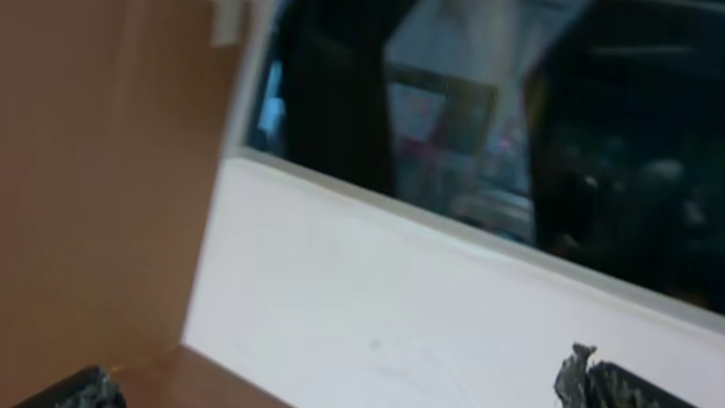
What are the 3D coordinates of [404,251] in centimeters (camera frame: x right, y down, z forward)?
(6.0, 6.9, 69.9)

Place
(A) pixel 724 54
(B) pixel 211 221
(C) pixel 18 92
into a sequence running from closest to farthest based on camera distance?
(C) pixel 18 92, (A) pixel 724 54, (B) pixel 211 221

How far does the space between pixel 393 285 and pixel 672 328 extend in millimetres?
353

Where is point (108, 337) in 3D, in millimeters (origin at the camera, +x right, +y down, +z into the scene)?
(-379, 199, 700)

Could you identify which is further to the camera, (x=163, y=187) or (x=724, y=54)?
(x=163, y=187)

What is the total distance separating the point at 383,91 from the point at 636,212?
38.5 cm

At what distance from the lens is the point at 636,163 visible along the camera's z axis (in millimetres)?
616

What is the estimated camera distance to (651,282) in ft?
2.017

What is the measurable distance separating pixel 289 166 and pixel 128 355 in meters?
0.398

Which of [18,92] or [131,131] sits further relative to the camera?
[131,131]

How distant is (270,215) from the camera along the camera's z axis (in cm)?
78.3

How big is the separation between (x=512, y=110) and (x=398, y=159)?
176mm

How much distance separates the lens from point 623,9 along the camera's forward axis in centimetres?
61.3

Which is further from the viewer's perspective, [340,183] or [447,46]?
[340,183]

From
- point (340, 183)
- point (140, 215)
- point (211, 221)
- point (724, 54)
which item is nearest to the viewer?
point (724, 54)

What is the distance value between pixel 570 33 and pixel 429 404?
544 mm

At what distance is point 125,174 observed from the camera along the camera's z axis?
63.6cm

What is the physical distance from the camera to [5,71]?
0.467 m

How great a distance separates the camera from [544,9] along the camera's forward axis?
646 millimetres

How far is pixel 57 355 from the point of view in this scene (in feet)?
2.057

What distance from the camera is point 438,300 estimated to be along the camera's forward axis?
0.682 m

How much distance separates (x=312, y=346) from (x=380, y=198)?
0.262 m

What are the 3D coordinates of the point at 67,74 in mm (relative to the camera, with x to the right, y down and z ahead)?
(-324, -141, 524)
